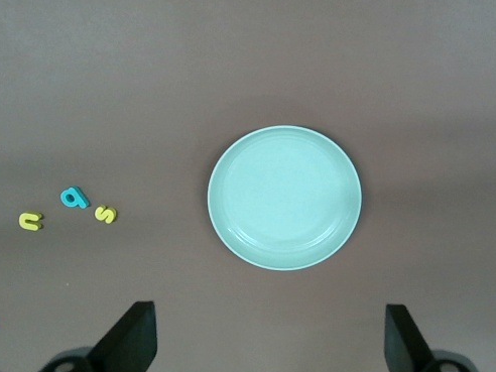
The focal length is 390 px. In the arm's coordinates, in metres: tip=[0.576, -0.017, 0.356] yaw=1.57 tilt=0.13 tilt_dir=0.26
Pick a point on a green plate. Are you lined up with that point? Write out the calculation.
Green plate: at (284, 196)
Spot straight below the gripper: (279, 151)
Offset right in the image ≈ 0.006 m
Offset up in the image ≈ -0.063 m
Image right, in the arm's axes = (cos(yaw), sin(yaw)) = (cos(1.57), sin(1.57)) = (0.001, 1.000)
Image up, in the arm's axes = (-sin(yaw), cos(yaw)) = (-1.000, 0.001)
Move = offset right × image right + offset up × image up = 0.006 × (0.001, 1.000) + (-0.063) × (-1.000, 0.001) = (0.063, 0.006) m
Target = tip + move = (0.576, -0.017) + (0.063, 0.006) = (0.639, -0.011) m
Distance to move = √(0.063² + 0.006²) = 0.063 m
Lined up (within 0.02 m)? 0.063 ≥ 0.02, so no
